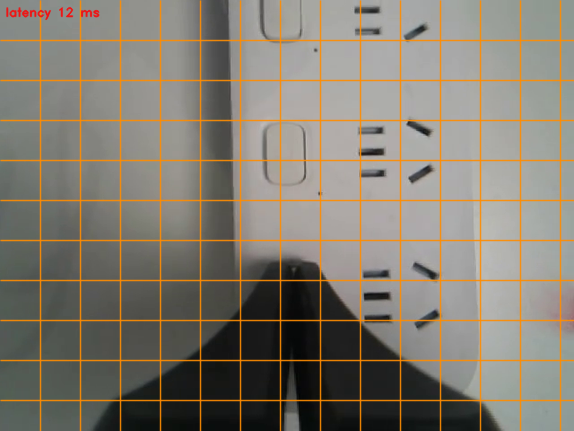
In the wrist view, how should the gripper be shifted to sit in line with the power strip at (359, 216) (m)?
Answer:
0.021 m to the right / 0.022 m up.
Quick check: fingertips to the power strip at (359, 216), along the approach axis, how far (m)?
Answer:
0.021 m.
